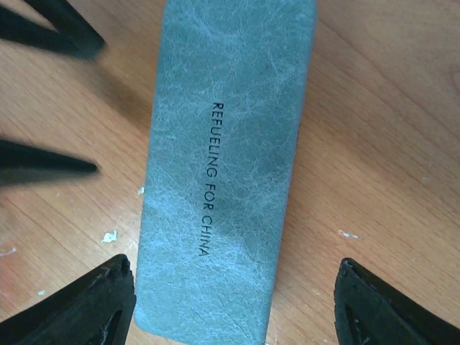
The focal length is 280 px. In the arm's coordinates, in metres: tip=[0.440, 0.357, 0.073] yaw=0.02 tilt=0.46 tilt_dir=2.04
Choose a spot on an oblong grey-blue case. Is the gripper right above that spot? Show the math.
Oblong grey-blue case: at (233, 57)
Going straight down, the gripper lands at: (245, 245)
Offset right in the image ≈ -0.003 m
Offset up in the image ≈ 0.076 m
Image right, in the arm's axes = (cos(yaw), sin(yaw)) = (cos(0.02), sin(0.02)) = (1.000, 0.020)
Image up, in the arm's axes = (-sin(yaw), cos(yaw)) = (-0.020, 1.000)
Move = offset right × image right + offset up × image up = -0.003 × (1.000, 0.020) + 0.076 × (-0.020, 1.000) = (-0.005, 0.076) m
Target = tip + move = (0.440, 0.357) + (-0.005, 0.076) = (0.435, 0.433) m
Length of the move = √((-0.005)² + 0.076²) = 0.076 m
Lined up (within 0.02 m)? 0.076 ≥ 0.02, so no
